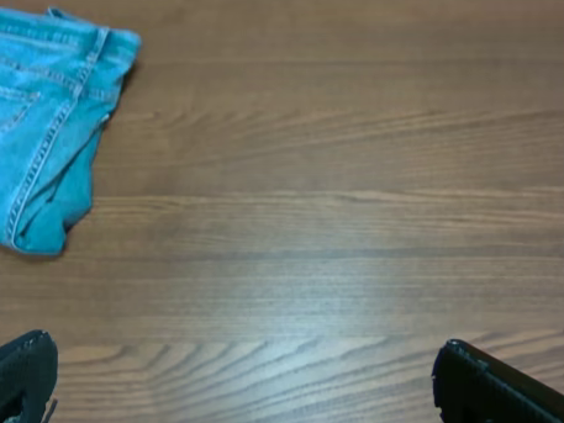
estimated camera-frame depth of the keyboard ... Can't see any keyboard
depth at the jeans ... 406 mm
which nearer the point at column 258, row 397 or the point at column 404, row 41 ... The point at column 258, row 397
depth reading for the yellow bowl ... Not in frame
